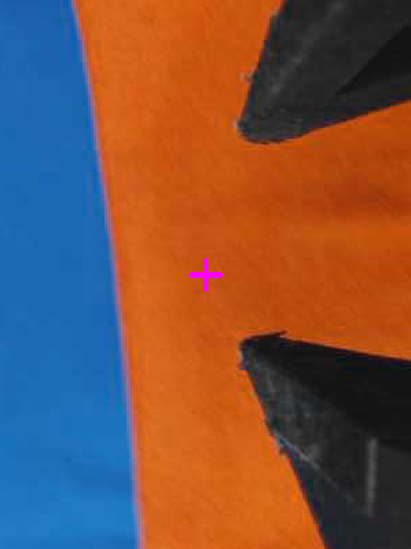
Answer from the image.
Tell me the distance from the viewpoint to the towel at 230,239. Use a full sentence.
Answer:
The towel at 230,239 lies at roughly 365 millimeters from the camera.
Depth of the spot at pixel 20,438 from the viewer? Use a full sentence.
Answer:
The depth of the spot at pixel 20,438 is 460 millimeters.
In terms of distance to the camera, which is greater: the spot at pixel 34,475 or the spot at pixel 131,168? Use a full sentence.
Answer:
Of the two, the spot at pixel 34,475 and the spot at pixel 131,168, the farther is the spot at pixel 34,475.
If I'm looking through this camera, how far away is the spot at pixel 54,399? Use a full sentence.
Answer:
The depth of the spot at pixel 54,399 is 444 millimeters.
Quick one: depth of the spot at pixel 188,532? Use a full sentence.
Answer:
The distance from the camera to the spot at pixel 188,532 is 388 millimeters.
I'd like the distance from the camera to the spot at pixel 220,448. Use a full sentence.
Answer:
Looking through the camera, the spot at pixel 220,448 is about 375 millimeters away.
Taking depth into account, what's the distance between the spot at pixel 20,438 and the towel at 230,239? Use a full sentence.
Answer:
The towel at 230,239 lies at a distance from the spot at pixel 20,438 of about 172 millimeters.
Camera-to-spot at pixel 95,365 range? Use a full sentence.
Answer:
The spot at pixel 95,365 appears at a camera distance of 425 millimeters.
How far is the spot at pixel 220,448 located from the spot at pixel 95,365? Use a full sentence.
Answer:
The Euclidean distance from the spot at pixel 220,448 to the spot at pixel 95,365 measures 82 millimeters.
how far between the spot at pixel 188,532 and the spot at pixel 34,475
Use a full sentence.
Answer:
The distance of the spot at pixel 188,532 from the spot at pixel 34,475 is about 106 millimeters.
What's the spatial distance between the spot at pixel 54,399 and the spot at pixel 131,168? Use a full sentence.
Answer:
The Euclidean distance from the spot at pixel 54,399 to the spot at pixel 131,168 measures 127 millimeters.
